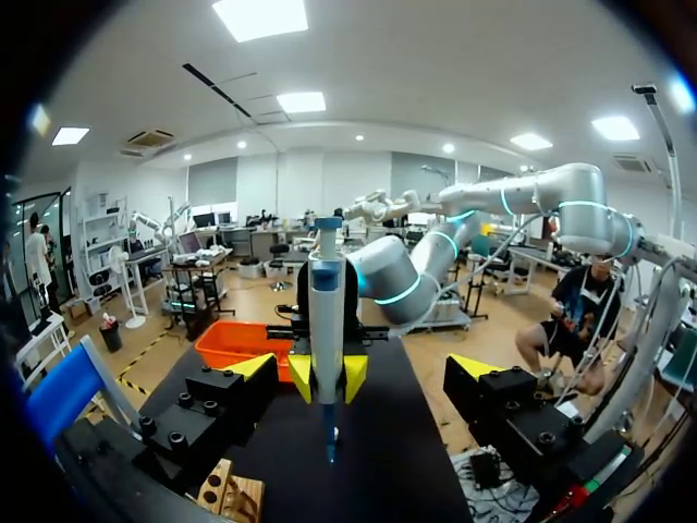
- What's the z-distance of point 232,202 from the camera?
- It's 4928 millimetres away.
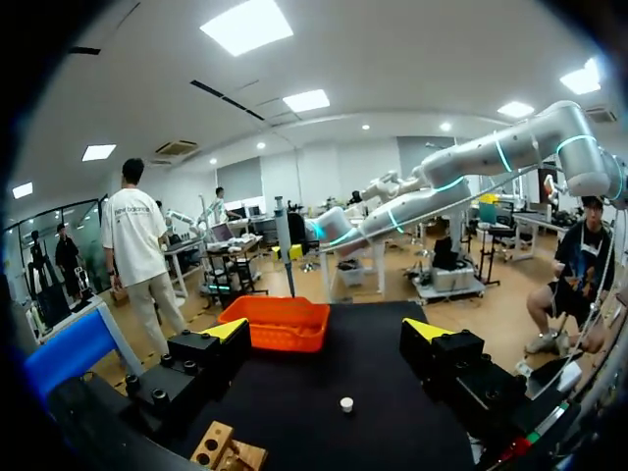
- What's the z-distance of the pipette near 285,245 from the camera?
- It's 444 millimetres away.
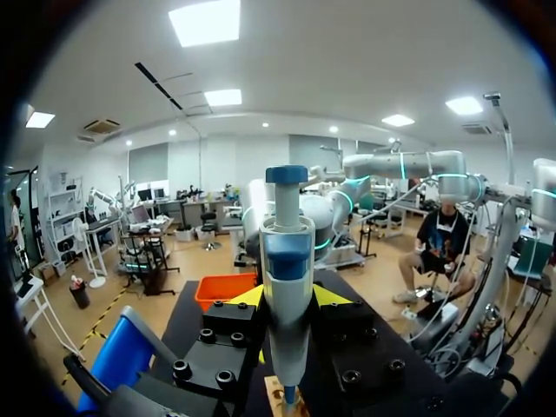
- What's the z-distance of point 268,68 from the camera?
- It's 1808 millimetres away.
